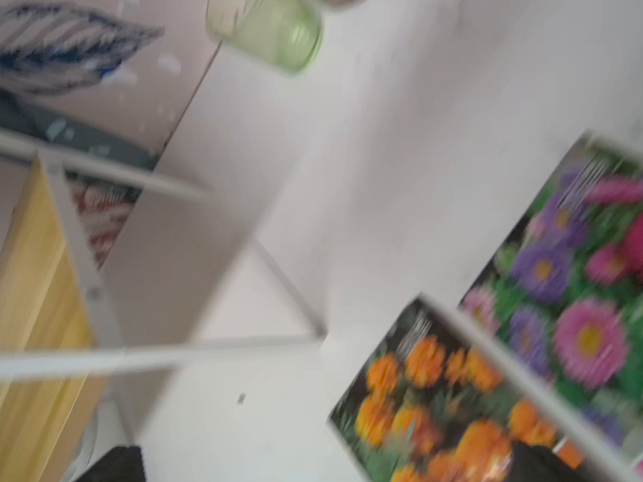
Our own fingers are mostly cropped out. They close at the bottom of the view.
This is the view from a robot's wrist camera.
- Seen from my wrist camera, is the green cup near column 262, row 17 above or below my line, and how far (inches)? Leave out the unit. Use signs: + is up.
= +3.8
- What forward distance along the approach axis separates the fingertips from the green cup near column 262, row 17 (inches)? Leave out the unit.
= 11.0
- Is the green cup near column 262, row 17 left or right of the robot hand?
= left
